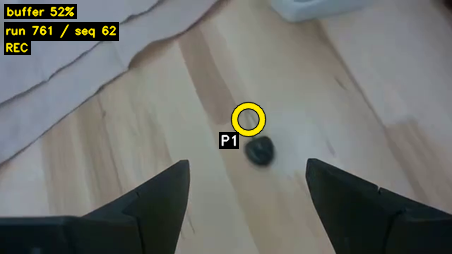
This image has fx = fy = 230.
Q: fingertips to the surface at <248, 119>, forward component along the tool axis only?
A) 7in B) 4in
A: B
